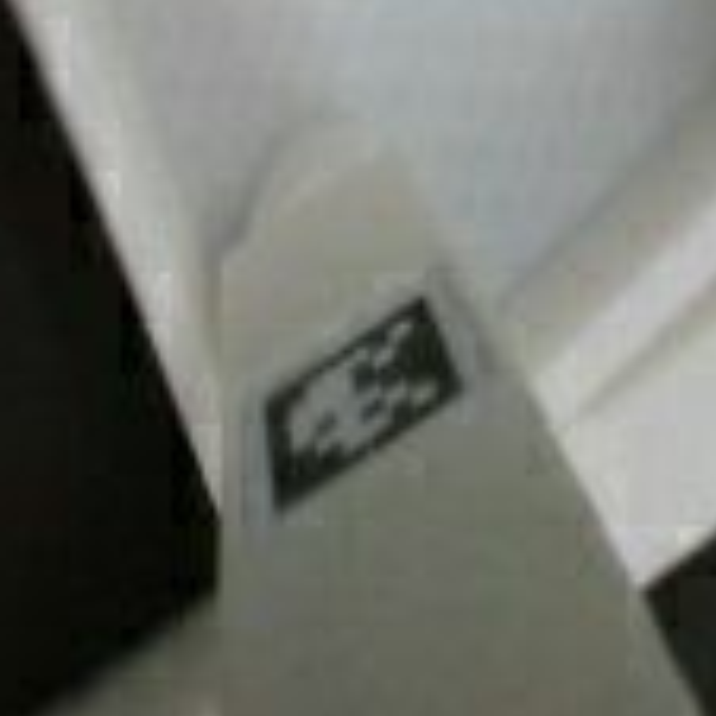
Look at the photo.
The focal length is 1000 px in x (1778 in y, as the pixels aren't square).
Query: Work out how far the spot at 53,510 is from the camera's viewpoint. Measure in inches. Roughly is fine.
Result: The camera is 8 inches from the spot at 53,510.
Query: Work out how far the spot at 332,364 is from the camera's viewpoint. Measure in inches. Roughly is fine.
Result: The camera is 4 inches from the spot at 332,364.
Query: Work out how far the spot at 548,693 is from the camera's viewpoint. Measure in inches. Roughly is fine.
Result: The camera is 3 inches from the spot at 548,693.
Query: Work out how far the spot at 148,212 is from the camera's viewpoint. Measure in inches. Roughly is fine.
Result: The camera is 6 inches from the spot at 148,212.
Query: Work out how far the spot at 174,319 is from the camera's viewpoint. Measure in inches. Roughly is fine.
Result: The camera is 6 inches from the spot at 174,319.
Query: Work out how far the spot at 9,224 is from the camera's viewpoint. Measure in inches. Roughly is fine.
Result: The camera is 7 inches from the spot at 9,224.
